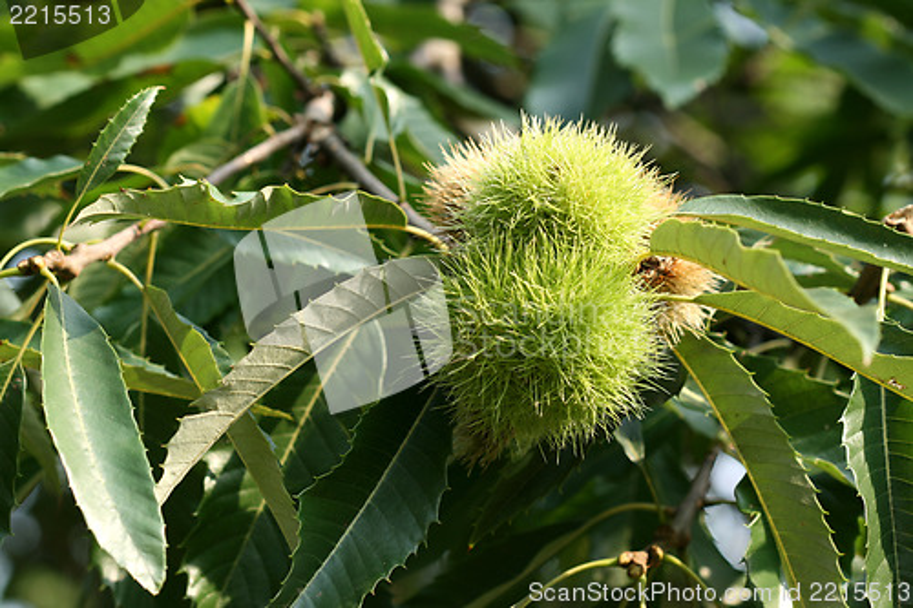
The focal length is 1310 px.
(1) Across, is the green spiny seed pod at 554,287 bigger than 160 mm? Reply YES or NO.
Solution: NO
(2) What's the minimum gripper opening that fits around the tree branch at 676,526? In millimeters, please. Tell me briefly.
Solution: Looks like 8 mm.
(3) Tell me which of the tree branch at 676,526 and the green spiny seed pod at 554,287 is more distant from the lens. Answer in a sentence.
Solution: The tree branch is the more distant one.
